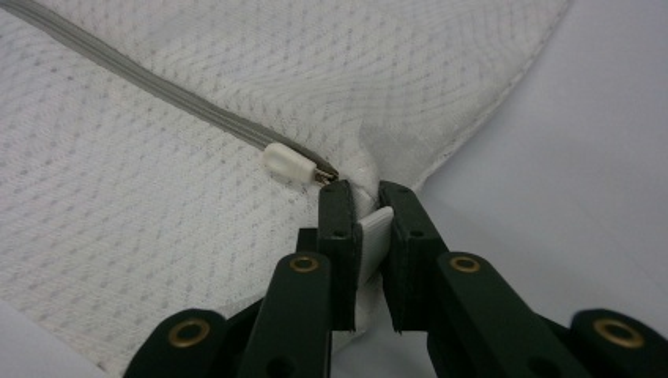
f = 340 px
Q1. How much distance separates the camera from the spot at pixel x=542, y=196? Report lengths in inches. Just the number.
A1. 5.8

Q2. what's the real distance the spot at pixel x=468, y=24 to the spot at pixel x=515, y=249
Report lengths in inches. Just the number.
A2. 4.3

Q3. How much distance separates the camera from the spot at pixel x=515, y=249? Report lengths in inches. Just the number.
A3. 5.5

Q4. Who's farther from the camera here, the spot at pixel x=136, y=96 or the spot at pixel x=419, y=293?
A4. spot at pixel x=136, y=96

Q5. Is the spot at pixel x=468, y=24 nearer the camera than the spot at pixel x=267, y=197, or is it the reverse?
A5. spot at pixel x=267, y=197

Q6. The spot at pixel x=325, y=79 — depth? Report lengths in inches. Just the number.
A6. 5.4

